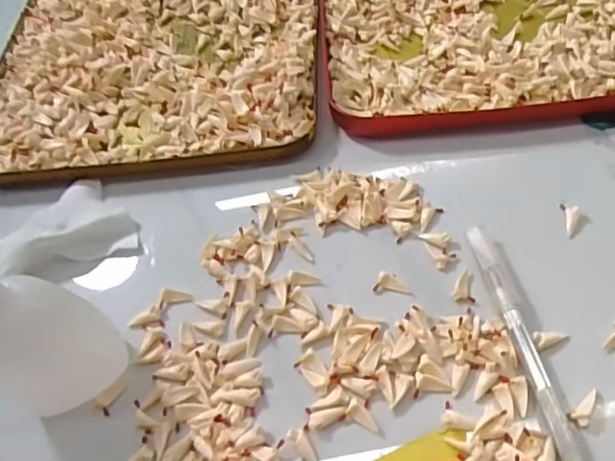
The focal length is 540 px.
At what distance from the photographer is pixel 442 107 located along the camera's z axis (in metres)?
0.299

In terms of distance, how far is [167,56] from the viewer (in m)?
0.364

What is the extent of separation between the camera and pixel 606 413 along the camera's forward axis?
0.200m

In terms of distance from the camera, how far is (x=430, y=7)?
0.351 m

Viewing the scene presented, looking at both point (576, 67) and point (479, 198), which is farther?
point (576, 67)

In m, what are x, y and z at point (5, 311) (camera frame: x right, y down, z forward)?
(-0.105, 0.029, 0.201)

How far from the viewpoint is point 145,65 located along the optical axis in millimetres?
353

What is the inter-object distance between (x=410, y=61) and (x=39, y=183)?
0.723ft

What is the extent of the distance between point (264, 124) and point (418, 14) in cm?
13.5

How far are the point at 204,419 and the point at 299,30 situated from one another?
0.247 m

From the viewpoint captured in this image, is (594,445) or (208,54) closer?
(594,445)

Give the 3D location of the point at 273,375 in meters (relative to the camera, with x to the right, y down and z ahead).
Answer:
(-0.014, 0.062, 0.233)

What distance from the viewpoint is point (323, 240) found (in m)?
0.268

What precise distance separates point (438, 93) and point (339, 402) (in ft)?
0.598

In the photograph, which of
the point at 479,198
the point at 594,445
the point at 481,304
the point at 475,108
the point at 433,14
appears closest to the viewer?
the point at 594,445

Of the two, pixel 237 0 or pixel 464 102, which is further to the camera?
pixel 237 0

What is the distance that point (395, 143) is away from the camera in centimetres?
29.7

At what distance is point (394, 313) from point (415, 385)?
1.39 inches

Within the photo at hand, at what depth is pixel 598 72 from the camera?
295 millimetres

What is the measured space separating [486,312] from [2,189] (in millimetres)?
264

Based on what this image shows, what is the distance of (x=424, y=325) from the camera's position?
231 mm

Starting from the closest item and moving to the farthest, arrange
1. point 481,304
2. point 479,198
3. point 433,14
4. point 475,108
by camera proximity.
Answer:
1. point 481,304
2. point 479,198
3. point 475,108
4. point 433,14

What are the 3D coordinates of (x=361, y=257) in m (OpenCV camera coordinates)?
(0.027, 0.013, 0.259)
